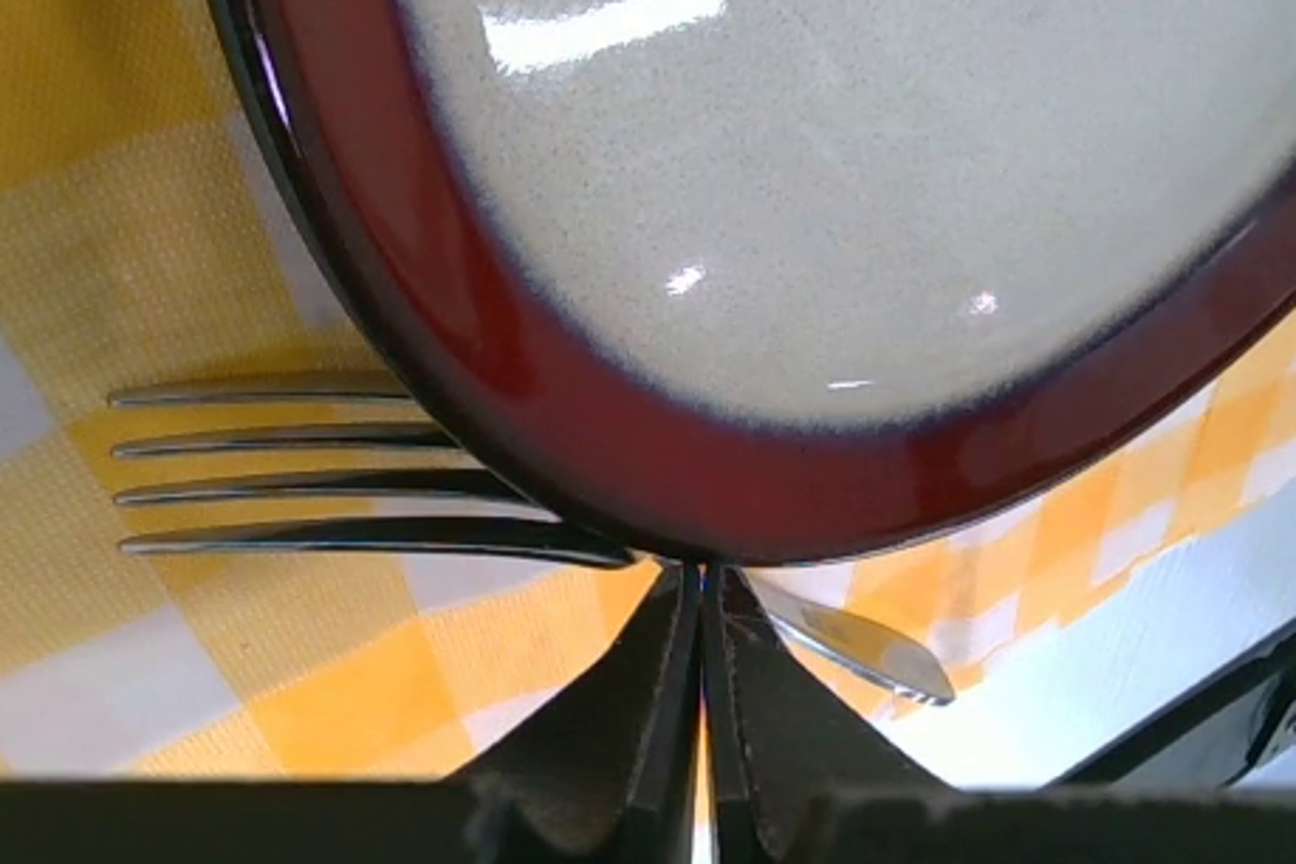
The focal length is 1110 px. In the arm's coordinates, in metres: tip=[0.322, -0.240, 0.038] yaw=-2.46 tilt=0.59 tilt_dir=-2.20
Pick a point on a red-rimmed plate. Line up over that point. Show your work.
Red-rimmed plate: pixel (794, 148)
Going straight down, the gripper lands at: (625, 495)
Gap right in the picture: about 0.020 m
Gap up in the picture: about 0.053 m
Picture right, in the arm's axes = (cos(yaw), sin(yaw)) = (cos(-2.46), sin(-2.46)) = (-0.777, -0.630)
Picture up, in the arm's axes = (-sin(yaw), cos(yaw)) = (0.630, -0.777)
Move = gap right * picture right + gap up * picture up = 0.020 * (-0.777, -0.630) + 0.053 * (0.630, -0.777) = (0.018, -0.054) m
New position = tip + move = (0.322, -0.240) + (0.018, -0.054) = (0.340, -0.294) m
Distance to move = sqrt(0.018^2 + (-0.054)^2) = 0.057 m
Lined up to begin with (within 0.02 m)? 0.057 >= 0.02, so no
